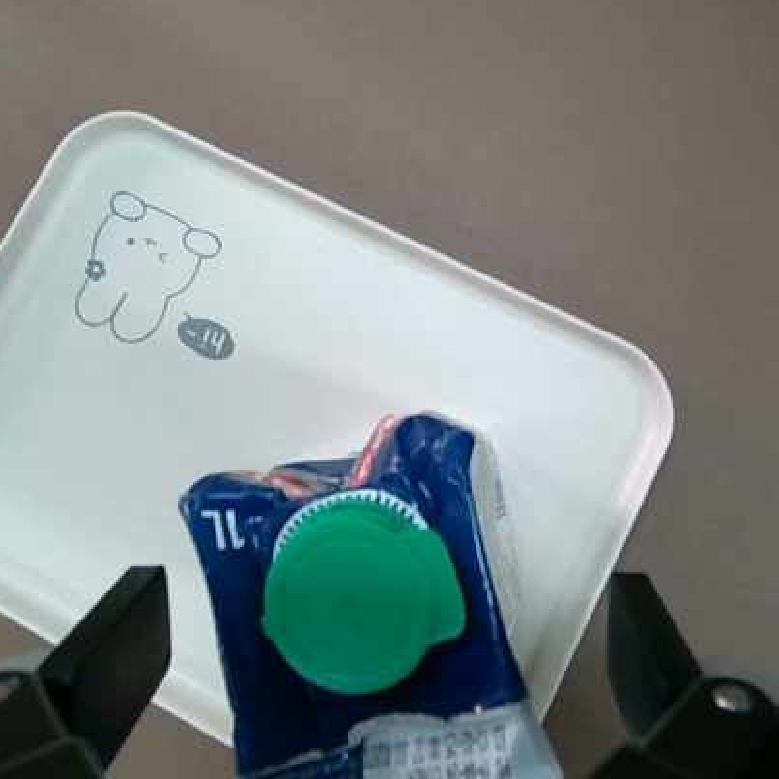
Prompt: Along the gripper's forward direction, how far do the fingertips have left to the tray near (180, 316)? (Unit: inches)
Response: about 7.4 inches

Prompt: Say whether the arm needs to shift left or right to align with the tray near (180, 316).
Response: left

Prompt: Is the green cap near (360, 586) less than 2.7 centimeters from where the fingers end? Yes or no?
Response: no

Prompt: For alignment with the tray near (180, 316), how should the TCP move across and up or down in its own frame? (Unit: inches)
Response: 4.3 inches to the left, 1.5 inches up

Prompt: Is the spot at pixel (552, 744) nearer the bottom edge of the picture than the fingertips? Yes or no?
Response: yes

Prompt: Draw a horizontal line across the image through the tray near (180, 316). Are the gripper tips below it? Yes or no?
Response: yes

